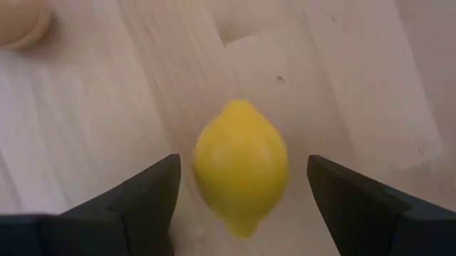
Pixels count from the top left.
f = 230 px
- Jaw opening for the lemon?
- Roughly 4.5 centimeters.
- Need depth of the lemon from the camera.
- That's 9.2 centimeters.
